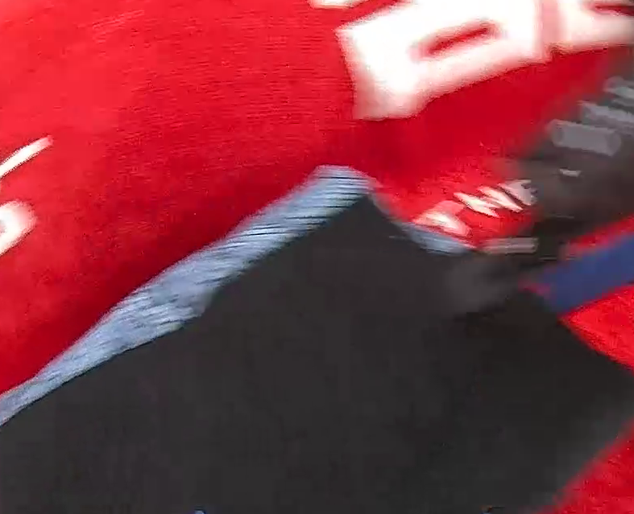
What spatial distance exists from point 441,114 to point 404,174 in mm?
55

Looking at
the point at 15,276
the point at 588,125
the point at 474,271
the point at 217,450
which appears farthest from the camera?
the point at 15,276

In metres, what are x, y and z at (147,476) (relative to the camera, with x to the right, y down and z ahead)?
(-0.077, 0.094, 0.197)

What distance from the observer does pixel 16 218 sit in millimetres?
259

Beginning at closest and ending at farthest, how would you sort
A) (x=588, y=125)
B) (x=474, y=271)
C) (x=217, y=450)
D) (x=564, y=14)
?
(x=588, y=125) < (x=474, y=271) < (x=217, y=450) < (x=564, y=14)

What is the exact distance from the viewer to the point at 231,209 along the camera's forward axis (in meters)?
0.33

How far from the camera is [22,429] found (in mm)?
222

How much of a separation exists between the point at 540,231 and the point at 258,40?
0.21 metres

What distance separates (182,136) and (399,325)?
169 millimetres

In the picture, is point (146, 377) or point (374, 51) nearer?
point (146, 377)

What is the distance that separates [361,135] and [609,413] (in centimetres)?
24.7

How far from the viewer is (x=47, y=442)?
21.5 centimetres

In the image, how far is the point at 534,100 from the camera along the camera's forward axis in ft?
1.27

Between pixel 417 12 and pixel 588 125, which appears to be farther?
pixel 417 12

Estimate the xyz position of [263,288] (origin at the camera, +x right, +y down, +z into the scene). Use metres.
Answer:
(-0.025, 0.015, 0.239)

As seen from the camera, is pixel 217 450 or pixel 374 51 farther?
pixel 374 51

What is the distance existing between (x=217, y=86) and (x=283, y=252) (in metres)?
0.11

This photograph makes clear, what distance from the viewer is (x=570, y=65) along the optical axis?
37.9cm

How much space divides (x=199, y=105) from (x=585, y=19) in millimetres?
326

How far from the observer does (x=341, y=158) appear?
1.118 feet

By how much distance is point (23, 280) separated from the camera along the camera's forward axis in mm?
279

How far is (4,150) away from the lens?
0.24 m

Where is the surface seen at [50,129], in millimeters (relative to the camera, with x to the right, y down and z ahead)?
(-146, -80, 245)
